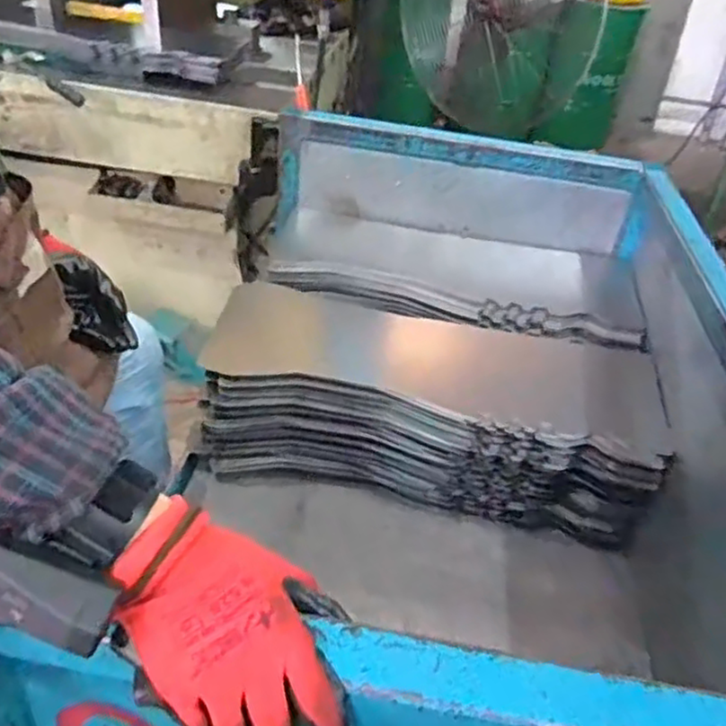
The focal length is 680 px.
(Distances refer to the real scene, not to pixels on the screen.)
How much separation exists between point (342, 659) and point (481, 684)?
2.88 inches

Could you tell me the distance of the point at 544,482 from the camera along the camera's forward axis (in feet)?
3.000

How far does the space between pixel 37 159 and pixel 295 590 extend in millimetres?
1384

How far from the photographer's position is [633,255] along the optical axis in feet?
3.788

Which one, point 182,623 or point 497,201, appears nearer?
point 182,623

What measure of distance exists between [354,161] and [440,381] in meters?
0.405

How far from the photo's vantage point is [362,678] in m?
0.350

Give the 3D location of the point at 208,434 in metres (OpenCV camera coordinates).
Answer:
(-0.214, 0.099, 0.945)

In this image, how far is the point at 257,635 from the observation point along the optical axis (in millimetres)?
332

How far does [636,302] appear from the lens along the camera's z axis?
3.665 ft

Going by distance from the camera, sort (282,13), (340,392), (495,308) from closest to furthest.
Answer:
(340,392), (495,308), (282,13)

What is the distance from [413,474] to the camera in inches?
37.46

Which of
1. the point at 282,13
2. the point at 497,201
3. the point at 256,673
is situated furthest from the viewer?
the point at 282,13

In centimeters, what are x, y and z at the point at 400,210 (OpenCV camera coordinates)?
(6.6, -26.9, 120.5)

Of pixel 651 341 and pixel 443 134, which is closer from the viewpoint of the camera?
pixel 651 341

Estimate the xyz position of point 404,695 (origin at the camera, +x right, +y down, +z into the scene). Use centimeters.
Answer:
(2.1, 16.9, 34.8)

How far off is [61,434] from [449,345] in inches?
31.85

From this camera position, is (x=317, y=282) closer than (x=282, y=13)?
Yes

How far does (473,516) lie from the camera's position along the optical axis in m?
0.959

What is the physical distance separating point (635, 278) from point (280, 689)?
0.988 meters

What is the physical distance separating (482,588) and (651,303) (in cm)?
51.3

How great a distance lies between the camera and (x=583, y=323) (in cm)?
107.7

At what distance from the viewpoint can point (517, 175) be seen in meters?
1.154
